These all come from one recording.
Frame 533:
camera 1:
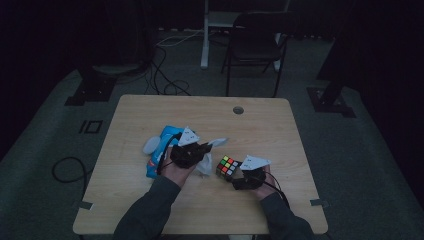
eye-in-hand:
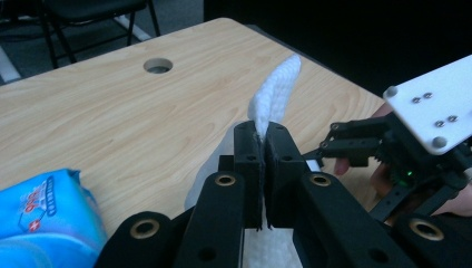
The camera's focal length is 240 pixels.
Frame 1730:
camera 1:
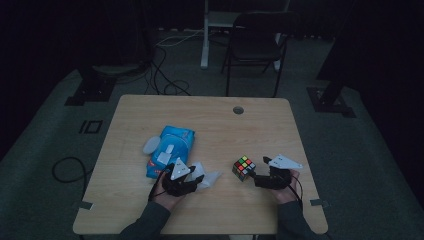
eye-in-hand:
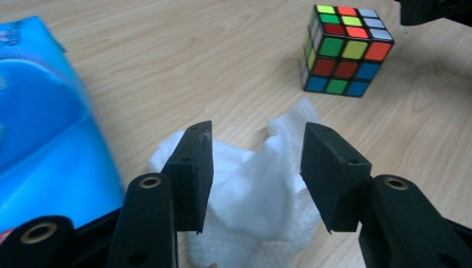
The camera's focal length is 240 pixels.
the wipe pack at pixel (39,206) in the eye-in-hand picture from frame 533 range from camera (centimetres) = 17.4
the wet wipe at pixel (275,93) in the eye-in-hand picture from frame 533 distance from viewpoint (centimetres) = 13.2
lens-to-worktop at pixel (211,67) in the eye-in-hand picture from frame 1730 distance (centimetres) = 24.1
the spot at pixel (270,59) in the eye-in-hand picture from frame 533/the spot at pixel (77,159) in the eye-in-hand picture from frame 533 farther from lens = spot at pixel (270,59) in the eye-in-hand picture from frame 533
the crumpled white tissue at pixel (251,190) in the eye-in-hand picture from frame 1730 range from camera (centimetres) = 14.3
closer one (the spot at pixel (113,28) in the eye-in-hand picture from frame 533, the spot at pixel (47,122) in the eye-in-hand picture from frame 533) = spot at pixel (47,122) in the eye-in-hand picture from frame 533
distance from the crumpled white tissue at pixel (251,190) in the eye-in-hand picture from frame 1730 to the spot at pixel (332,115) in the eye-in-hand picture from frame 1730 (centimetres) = 11.0
